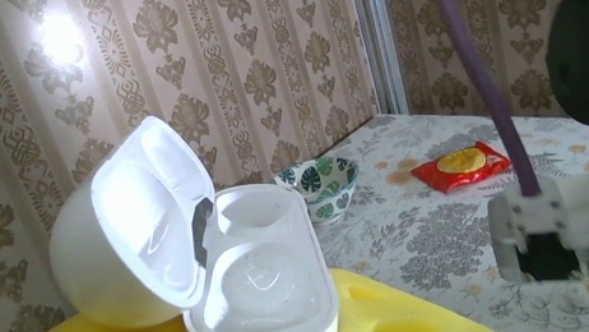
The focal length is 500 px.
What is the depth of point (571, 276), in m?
0.206
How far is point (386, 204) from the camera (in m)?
0.634
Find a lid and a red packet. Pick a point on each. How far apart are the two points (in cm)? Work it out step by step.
Lid: at (128, 254), depth ≈ 5.8 cm
Red packet: at (464, 166), depth ≈ 62.7 cm
Difference in the image plane ≈ 28.1 cm
Depth difference = 62.7 - 5.8 = 56.9 cm
Distance = sqrt(difference in the image plane^2 + depth difference^2) = sqrt(28.1^2 + 56.9^2) = 63.5 cm
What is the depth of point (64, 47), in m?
0.570
